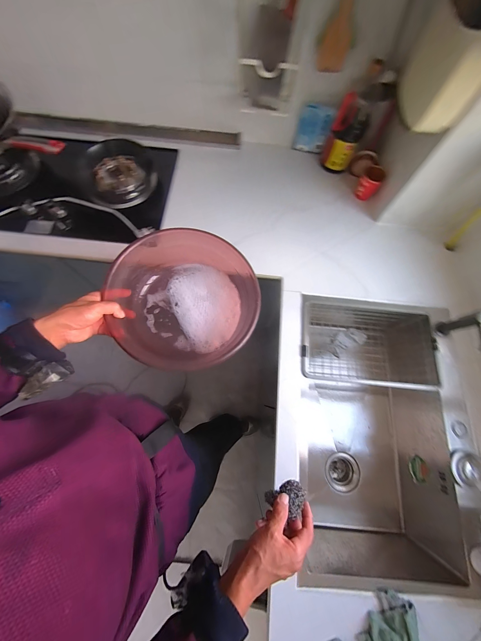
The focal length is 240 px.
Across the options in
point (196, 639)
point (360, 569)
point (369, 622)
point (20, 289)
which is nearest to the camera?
point (196, 639)

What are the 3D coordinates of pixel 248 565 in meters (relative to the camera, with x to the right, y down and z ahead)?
(0.012, 0.359, 0.346)

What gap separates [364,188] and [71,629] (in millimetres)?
1066

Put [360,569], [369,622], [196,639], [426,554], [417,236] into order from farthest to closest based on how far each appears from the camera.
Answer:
[417,236]
[426,554]
[360,569]
[369,622]
[196,639]

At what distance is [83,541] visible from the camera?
212 mm

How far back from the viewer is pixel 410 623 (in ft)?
1.51

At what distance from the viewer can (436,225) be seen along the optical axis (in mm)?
778

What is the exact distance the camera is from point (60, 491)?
215mm

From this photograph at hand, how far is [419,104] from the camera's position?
1.713 ft

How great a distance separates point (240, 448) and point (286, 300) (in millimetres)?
1097

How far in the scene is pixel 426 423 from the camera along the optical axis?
0.67 meters

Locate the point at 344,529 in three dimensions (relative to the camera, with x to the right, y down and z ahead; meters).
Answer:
(0.305, 0.613, 0.694)

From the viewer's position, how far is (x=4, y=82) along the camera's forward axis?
2.504ft

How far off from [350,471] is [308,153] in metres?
1.13

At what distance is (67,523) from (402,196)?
0.99 metres

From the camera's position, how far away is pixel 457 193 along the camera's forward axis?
0.69m

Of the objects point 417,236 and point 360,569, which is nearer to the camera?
point 360,569

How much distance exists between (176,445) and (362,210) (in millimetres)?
903

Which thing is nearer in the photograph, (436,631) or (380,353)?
(436,631)

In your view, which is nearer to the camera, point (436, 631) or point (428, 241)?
point (436, 631)

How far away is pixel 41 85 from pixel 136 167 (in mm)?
373

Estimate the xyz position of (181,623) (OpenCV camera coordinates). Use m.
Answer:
(-0.078, 0.404, 0.315)

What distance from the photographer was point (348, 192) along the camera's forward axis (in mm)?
853
